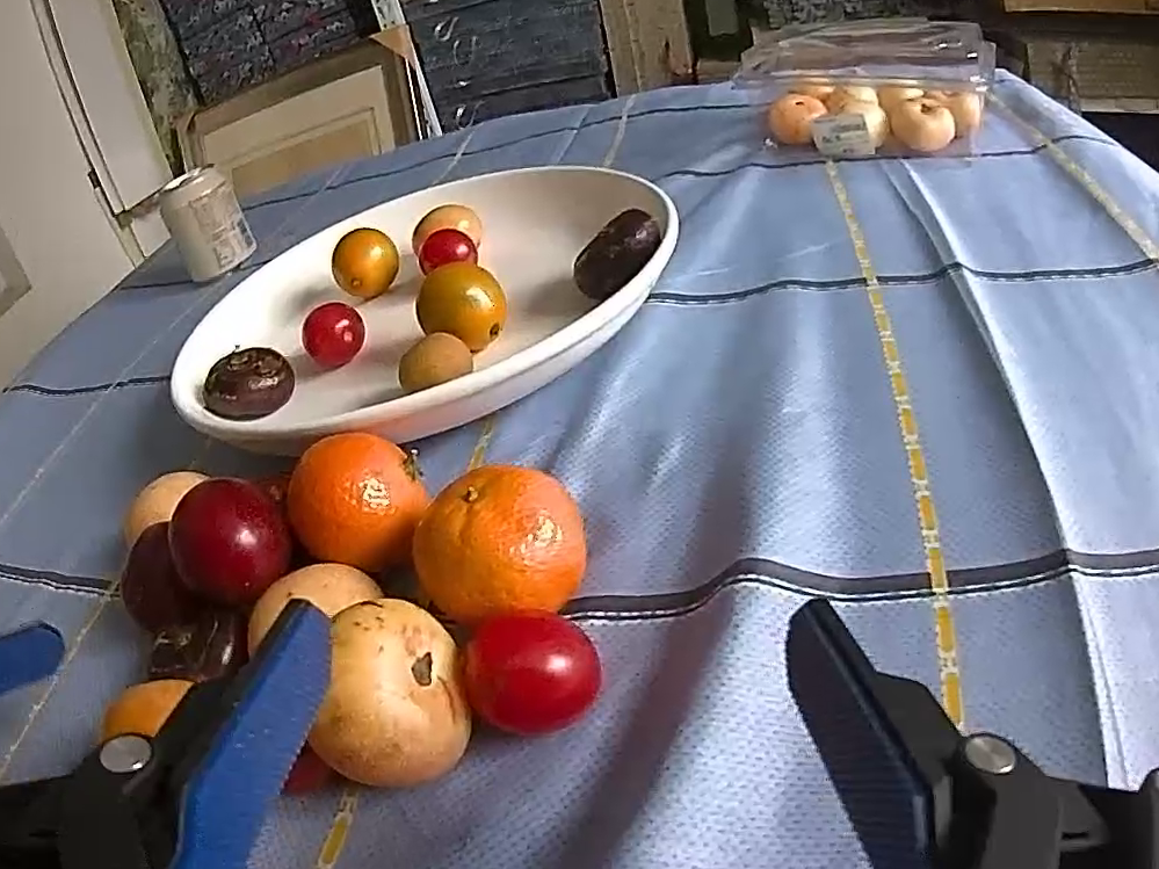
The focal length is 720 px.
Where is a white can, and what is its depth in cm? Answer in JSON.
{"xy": [205, 223], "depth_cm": 50.8}
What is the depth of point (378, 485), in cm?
20.9
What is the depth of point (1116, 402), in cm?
19.2
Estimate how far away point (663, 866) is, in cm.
12.9
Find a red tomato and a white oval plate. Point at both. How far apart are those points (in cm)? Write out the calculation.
Red tomato: at (534, 670), depth: about 15.6 cm
White oval plate: at (627, 313), depth: about 27.3 cm
Gap across the image: about 10.4 cm
Depth gap = 27.3 - 15.6 = 11.7 cm
Distance = sqrt(gap across the image^2 + depth gap^2) = sqrt(10.4^2 + 11.7^2) = 15.7 cm
